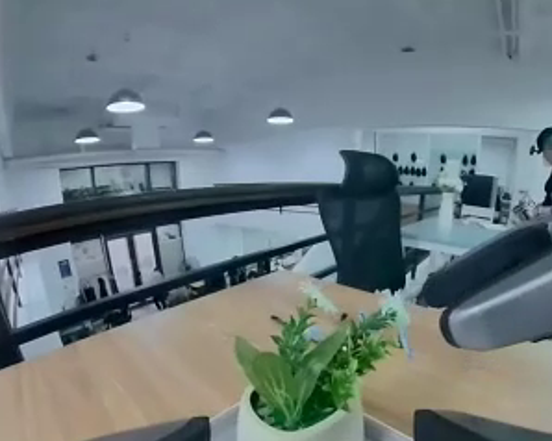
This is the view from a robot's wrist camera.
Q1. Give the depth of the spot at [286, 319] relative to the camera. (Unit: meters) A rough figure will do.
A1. About 0.55 meters

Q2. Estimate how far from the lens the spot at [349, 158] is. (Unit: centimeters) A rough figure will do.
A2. About 106 centimeters

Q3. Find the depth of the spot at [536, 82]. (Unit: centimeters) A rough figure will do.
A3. About 364 centimeters

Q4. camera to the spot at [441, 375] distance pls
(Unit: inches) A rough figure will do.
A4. About 13 inches

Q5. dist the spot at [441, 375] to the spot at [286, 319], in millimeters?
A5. About 321 millimeters

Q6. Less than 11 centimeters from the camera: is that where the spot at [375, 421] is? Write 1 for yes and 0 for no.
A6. 0

